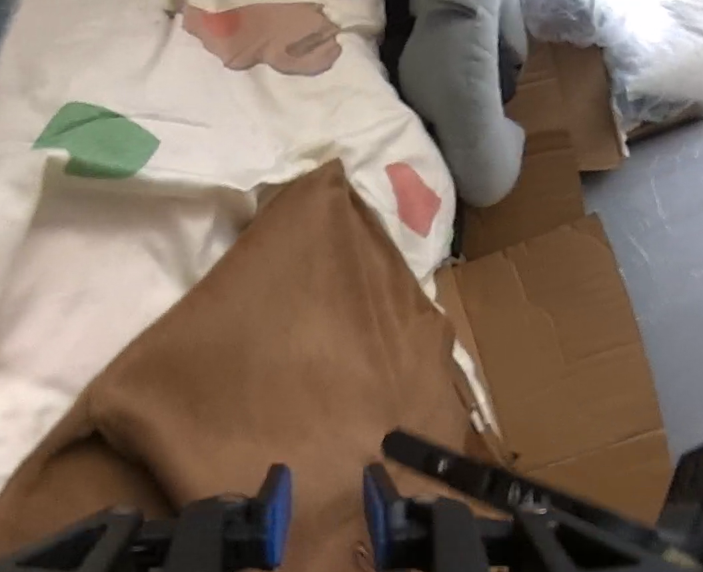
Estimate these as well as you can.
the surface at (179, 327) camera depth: 19.1 cm
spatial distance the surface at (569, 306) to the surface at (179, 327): 56.0 cm
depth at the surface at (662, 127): 58.9 cm
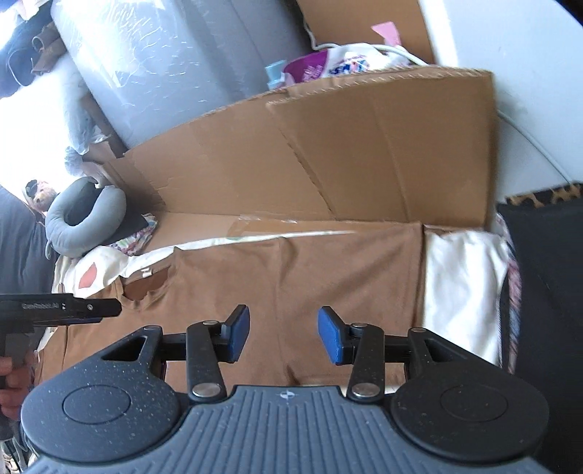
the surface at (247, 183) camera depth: 47.2 cm
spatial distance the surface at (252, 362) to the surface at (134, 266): 42.2 cm
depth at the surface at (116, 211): 63.4 cm
